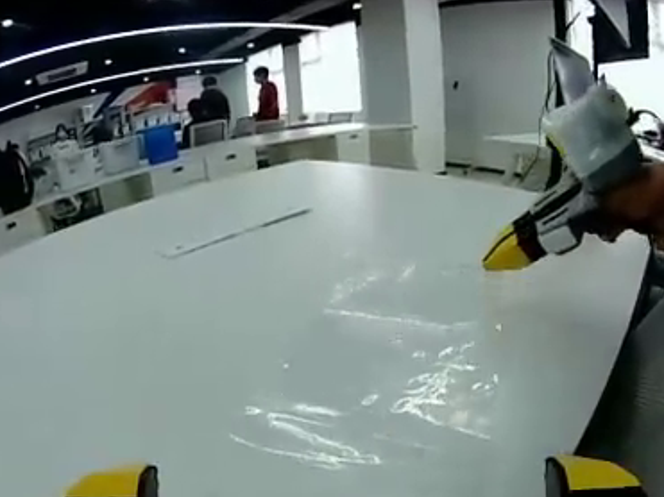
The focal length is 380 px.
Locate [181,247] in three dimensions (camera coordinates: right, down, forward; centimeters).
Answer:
(-27.4, -0.6, 65.4)

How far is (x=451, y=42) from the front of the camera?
4.699 metres

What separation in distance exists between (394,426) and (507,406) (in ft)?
0.283

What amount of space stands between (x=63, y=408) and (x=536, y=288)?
1.710ft

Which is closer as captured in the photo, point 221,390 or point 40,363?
point 221,390

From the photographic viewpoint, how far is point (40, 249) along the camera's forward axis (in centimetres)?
82.9

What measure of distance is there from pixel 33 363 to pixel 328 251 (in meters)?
0.438

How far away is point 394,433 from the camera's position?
231 mm

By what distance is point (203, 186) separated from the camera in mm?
1235

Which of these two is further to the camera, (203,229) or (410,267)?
(203,229)

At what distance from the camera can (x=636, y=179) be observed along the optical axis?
23.9 cm

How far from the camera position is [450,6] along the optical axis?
14.836ft

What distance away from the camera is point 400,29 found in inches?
157.43

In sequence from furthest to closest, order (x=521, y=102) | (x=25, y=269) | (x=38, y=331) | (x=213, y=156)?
(x=521, y=102) → (x=213, y=156) → (x=25, y=269) → (x=38, y=331)

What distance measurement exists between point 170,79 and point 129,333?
22.989 ft

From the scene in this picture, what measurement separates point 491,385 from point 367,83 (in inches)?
192.61

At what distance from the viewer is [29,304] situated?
0.491 metres

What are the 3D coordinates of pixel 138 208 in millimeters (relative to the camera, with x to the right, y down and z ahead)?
(-610, -141, 1085)

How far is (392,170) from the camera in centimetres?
115.3

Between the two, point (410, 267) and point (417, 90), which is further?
point (417, 90)

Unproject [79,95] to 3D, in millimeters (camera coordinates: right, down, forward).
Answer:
(-4362, -2792, 5124)

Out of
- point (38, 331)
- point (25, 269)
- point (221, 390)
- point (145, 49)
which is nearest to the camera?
point (221, 390)

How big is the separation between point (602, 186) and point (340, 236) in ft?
1.369
